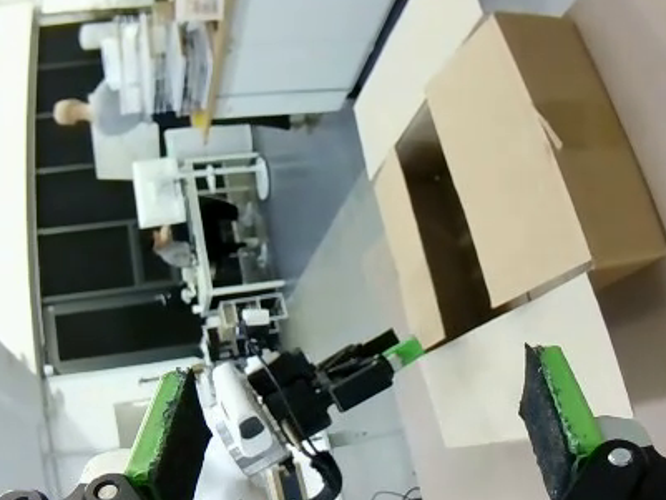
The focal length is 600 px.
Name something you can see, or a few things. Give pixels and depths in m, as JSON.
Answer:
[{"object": "box", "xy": [519, 171], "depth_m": 0.502}]

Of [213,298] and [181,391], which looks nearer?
[181,391]

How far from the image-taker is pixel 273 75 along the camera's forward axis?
2.81m

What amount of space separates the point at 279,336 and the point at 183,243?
1.14 metres

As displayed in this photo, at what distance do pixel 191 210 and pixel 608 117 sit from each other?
4546mm

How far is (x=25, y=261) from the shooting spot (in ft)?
15.56

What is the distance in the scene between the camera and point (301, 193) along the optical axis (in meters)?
4.15

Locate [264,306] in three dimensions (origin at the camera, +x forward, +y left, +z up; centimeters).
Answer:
(477.6, 53.8, -44.8)

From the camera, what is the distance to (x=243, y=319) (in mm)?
4651

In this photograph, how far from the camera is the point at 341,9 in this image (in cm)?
249.4

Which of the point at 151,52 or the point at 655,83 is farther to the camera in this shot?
the point at 151,52

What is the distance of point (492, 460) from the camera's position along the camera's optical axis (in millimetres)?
813

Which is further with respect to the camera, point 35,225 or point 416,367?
point 35,225

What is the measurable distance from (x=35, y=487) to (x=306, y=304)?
237.9 centimetres

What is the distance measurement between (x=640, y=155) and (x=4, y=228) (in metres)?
5.28

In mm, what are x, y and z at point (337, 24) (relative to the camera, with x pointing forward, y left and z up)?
(2592, -22, 1010)

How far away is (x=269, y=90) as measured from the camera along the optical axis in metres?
2.92

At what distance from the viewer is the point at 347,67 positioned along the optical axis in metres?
2.93
